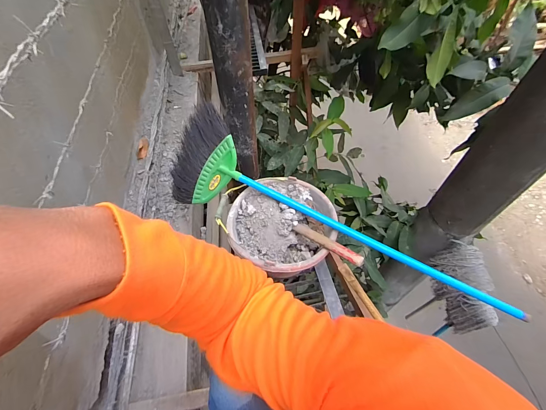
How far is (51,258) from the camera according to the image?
0.141 m

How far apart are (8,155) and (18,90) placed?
132mm

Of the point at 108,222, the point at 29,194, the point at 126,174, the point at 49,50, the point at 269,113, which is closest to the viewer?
the point at 108,222

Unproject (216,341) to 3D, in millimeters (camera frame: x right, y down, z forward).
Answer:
(-62, 146, 315)

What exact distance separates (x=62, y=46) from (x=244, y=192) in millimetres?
566

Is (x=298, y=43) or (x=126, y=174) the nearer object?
(x=126, y=174)

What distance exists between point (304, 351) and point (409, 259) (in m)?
0.526

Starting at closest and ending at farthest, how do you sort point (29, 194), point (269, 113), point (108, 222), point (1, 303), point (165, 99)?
point (1, 303) < point (108, 222) < point (29, 194) < point (165, 99) < point (269, 113)

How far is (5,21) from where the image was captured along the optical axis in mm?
487

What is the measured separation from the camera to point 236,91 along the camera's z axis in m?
0.834

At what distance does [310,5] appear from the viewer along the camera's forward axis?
1.599m

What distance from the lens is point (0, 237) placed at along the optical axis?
13.5 cm

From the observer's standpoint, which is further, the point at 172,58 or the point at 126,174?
the point at 172,58

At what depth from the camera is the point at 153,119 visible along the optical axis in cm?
124.5

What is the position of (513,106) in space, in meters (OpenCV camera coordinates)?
(0.748, -0.309, 0.851)

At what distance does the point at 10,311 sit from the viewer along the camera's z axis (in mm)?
130

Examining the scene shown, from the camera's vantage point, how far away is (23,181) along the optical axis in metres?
0.514

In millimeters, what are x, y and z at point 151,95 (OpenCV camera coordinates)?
(-594, -541, 1350)

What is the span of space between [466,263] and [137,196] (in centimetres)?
138.7

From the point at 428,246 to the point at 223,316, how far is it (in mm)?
1529

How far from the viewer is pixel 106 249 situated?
16.2 cm

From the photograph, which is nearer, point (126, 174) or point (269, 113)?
point (126, 174)

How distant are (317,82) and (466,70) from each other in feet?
3.495
